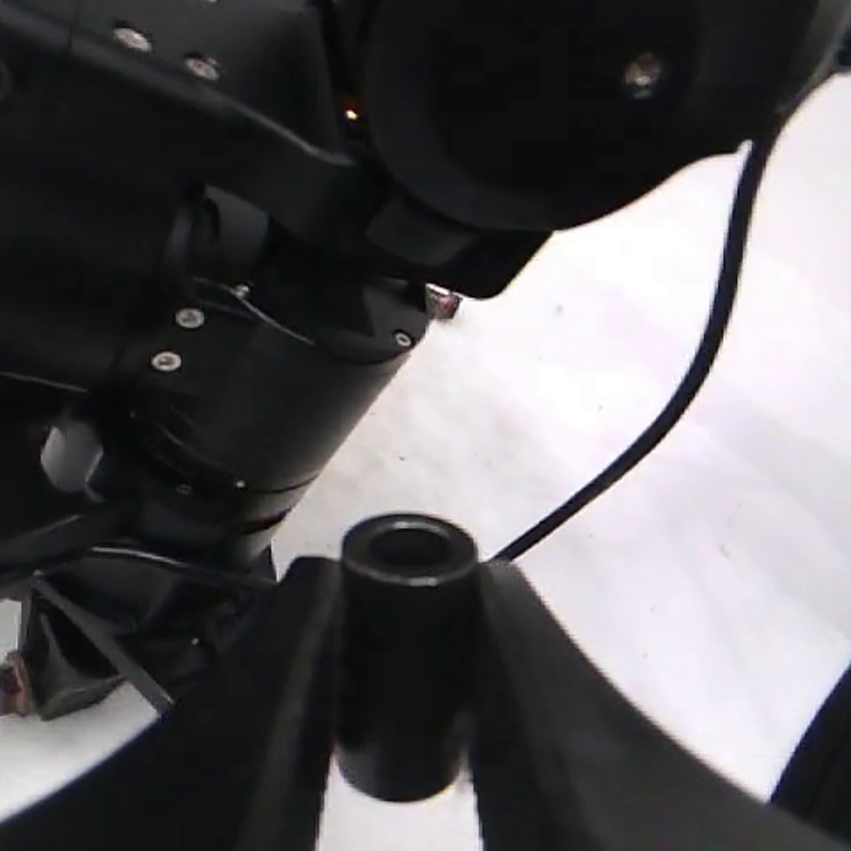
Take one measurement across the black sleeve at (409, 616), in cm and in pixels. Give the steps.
Physical span ≈ 3.7 cm
Edge pixels: (406, 802), (411, 513)
Span in the image = √((411 − 406)² + (802 − 513)²) = 289 px
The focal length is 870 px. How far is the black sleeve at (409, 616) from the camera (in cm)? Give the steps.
Distance from the camera = focal length × physical span / span in the image = 870 × 3.7 / 289 = 11.1 cm
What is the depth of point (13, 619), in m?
0.289
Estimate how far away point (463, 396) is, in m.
0.464
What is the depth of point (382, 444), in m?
0.414
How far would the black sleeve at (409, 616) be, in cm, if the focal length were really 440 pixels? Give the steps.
Distance from the camera = focal length × physical span / span in the image = 440 × 3.7 / 289 = 5.6 cm
